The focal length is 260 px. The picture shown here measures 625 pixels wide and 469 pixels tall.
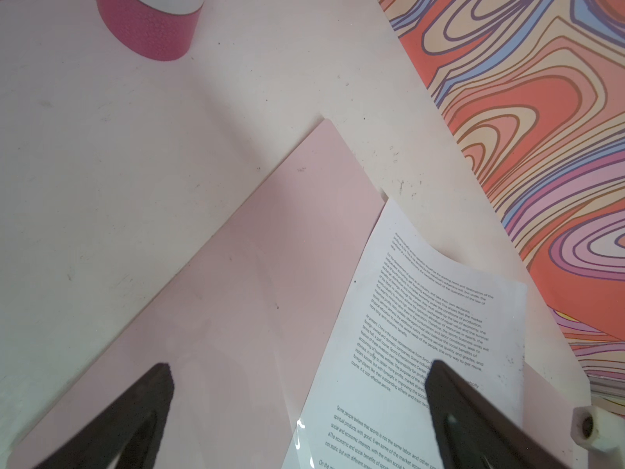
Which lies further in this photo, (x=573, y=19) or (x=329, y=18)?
(x=573, y=19)

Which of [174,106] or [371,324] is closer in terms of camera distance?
[174,106]

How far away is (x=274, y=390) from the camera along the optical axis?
7.81 inches

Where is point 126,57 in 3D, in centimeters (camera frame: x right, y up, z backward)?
(-13.0, 11.5, -17.2)

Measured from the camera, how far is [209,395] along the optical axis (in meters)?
0.170

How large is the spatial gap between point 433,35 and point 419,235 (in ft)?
1.036

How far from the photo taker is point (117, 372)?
142mm

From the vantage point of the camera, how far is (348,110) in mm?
313

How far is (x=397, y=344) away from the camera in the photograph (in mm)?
293

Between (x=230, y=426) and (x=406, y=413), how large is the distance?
194mm

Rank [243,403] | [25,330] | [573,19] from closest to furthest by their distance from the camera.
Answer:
[25,330]
[243,403]
[573,19]

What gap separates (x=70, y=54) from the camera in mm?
152

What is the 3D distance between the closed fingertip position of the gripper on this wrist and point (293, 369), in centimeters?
12.8

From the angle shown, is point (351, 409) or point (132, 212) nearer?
point (132, 212)

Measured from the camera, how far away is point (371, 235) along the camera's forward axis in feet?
0.980

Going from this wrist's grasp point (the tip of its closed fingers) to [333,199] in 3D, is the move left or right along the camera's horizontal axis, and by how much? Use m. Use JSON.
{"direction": "right", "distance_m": 0.028}

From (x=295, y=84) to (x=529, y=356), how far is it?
1.983 feet

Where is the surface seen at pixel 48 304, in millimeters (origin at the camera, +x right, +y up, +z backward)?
(-140, -34, -129)

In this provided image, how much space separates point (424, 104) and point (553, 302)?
1.884 ft

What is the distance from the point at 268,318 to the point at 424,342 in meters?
0.212

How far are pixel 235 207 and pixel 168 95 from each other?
0.296 ft

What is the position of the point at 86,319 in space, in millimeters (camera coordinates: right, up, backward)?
(-126, -44, -138)

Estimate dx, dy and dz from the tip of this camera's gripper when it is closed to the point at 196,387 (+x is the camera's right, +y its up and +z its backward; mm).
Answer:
(-68, -43, -72)

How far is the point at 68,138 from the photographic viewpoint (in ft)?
0.476

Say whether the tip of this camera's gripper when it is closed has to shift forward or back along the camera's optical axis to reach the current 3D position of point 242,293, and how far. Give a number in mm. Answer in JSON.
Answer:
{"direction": "forward", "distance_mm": 102}

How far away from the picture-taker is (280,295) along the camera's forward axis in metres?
0.216

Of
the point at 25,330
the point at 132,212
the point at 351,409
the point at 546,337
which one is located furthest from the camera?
the point at 546,337
